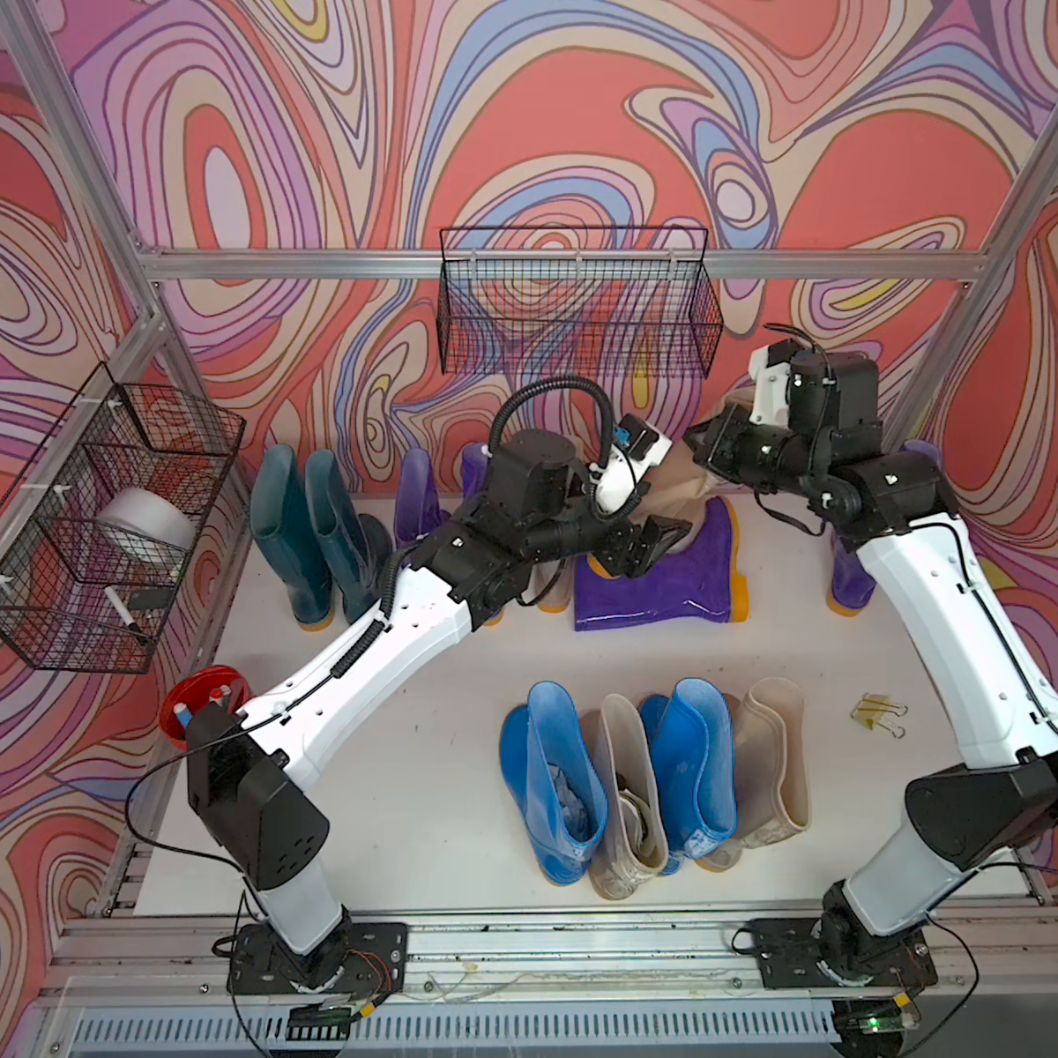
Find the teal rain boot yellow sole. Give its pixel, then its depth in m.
(287, 540), 0.834 m
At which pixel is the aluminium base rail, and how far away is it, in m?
(578, 987), 0.740 m
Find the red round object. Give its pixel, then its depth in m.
(194, 690), 0.823 m
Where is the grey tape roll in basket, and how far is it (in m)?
(137, 519), 0.745 m
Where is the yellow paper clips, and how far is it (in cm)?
(865, 713), 93.5 cm
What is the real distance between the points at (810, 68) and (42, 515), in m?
1.006
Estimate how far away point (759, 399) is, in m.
0.639
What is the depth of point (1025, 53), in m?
0.752
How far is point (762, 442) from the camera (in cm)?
61.4
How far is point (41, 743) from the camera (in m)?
0.758
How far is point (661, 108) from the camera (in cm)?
80.1
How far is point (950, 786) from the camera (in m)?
0.468
